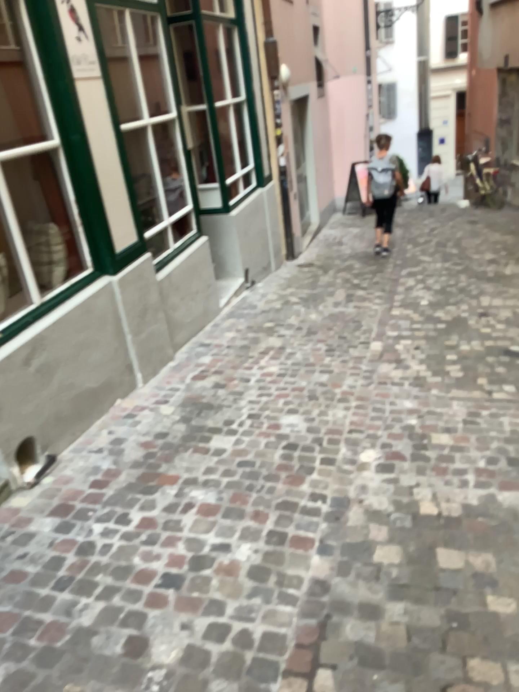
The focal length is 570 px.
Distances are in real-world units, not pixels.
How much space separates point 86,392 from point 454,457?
1.96m

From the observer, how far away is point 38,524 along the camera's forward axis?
2434 millimetres

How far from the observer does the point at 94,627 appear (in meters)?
1.90

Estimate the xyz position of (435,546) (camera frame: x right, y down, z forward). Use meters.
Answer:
(0.66, 0.78, 2.14)

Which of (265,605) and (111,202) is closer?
(265,605)

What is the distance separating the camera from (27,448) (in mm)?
2721

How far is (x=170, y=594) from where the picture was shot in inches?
79.1

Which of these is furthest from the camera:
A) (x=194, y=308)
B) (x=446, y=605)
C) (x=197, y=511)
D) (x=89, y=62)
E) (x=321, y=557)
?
(x=194, y=308)

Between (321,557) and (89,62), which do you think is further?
(89,62)

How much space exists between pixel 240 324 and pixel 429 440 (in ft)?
7.82

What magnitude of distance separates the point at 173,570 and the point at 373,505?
2.86 feet

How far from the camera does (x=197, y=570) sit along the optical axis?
2115 millimetres

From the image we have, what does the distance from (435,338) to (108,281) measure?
2.41 m

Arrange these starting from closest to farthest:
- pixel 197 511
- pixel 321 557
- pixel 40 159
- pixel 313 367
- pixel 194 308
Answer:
pixel 321 557, pixel 197 511, pixel 40 159, pixel 313 367, pixel 194 308

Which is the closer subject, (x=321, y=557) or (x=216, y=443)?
(x=321, y=557)

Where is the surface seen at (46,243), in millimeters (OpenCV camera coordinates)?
(-1132, -507, 3043)

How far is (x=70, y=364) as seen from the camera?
9.97 ft

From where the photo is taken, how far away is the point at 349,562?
6.93 ft

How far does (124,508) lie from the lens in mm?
2506

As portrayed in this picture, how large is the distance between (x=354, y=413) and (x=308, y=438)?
1.23 feet

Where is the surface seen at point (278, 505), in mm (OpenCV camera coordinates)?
(87, 723, 2471)

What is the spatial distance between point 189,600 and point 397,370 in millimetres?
2243

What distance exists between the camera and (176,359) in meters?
4.24
